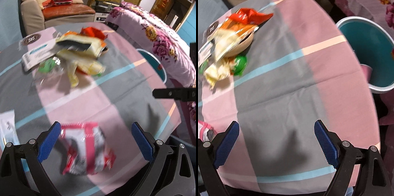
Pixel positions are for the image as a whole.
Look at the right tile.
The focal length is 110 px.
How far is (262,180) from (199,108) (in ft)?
0.835

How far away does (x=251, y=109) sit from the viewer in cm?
18.7

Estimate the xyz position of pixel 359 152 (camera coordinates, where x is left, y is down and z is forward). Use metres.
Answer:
(-0.056, 0.046, 0.073)

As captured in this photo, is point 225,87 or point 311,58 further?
point 225,87

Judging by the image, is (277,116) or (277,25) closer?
(277,116)

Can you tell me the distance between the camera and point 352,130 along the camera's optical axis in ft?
0.506

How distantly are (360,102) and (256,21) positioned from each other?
0.260m

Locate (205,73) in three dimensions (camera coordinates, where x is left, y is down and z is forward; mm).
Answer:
(187, -50, 164)

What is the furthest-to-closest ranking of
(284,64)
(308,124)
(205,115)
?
(205,115) → (284,64) → (308,124)

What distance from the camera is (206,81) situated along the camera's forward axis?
0.228m

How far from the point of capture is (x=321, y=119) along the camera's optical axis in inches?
6.52

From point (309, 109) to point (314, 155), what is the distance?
0.077m

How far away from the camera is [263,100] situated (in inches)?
7.31

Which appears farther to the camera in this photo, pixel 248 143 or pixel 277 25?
pixel 277 25

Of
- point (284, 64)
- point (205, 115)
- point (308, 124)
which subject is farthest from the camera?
point (205, 115)

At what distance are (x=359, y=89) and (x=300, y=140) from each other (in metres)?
0.128

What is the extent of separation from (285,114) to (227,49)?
16.1cm

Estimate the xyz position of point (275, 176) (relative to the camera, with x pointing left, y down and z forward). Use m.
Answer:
(0.030, 0.146, 0.160)

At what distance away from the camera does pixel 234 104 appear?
19.6 cm

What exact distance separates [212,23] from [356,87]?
559mm

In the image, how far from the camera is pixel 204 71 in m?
0.163

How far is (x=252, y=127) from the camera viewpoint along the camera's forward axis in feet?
0.596

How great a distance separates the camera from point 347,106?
6.35 inches
